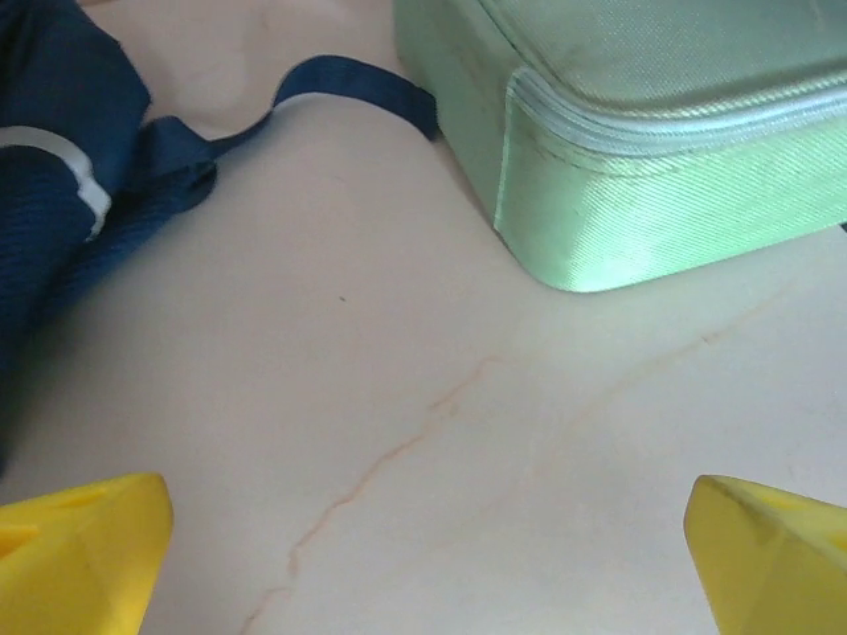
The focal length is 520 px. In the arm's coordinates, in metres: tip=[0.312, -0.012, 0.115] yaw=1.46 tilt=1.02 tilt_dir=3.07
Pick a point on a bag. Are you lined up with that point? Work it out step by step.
Bag: at (645, 139)
Where the gripper would land if lowered vertically: (443, 566)
Error right in the picture ≈ 0.068 m
Error up in the picture ≈ 0.114 m
Picture right, in the arm's axes = (cos(yaw), sin(yaw)) = (cos(1.46), sin(1.46)) = (0.111, 0.994)
Picture up, in the arm's axes = (-sin(yaw), cos(yaw)) = (-0.994, 0.111)
Move = error right × picture right + error up × picture up = 0.068 × (0.111, 0.994) + 0.114 × (-0.994, 0.111) = (-0.106, 0.080) m
Target = tip + move = (0.312, -0.012) + (-0.106, 0.080) = (0.206, 0.068) m
Distance to move = √((-0.106)² + 0.080²) = 0.133 m
Lined up (within 0.02 m)? 0.133 ≥ 0.02, so no
